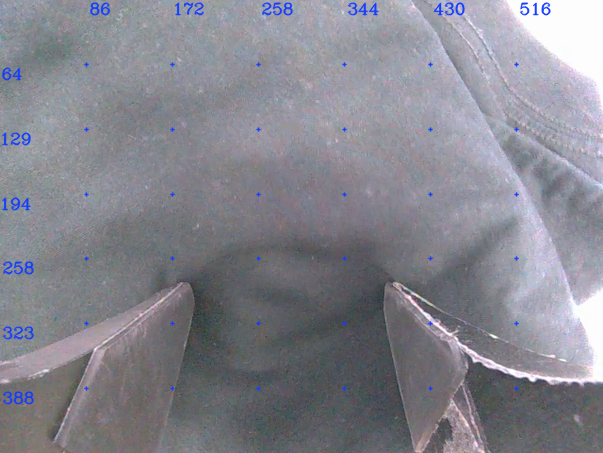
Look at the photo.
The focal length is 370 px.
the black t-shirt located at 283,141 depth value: 14.1 cm
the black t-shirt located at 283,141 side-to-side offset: 0.1 cm to the left
